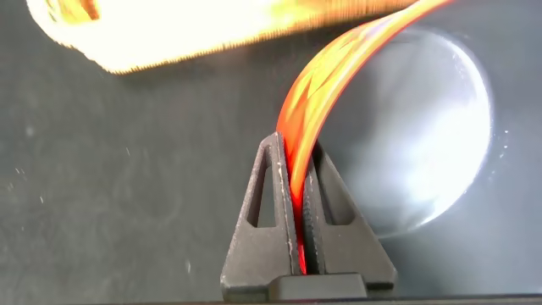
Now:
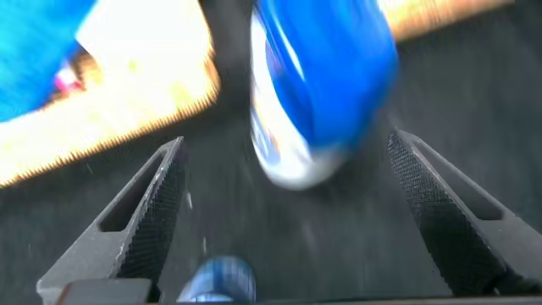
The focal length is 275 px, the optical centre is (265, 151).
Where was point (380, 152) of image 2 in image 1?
out of view
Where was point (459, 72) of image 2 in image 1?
out of view
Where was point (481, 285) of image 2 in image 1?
on the gripper
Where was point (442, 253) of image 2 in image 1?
on the gripper
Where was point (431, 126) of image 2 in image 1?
out of view
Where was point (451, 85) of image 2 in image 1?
out of view
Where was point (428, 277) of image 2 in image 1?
out of view
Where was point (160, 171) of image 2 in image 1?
on the gripper
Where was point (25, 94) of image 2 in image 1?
out of view
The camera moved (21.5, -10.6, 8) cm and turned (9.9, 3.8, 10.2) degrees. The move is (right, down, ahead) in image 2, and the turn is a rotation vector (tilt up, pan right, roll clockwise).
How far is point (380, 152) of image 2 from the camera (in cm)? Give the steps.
Match in image 1: out of view, so can't triangulate
Depth ≈ 24.1 cm
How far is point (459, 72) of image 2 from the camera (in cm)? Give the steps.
Match in image 1: out of view, so can't triangulate
Depth ≈ 26.3 cm
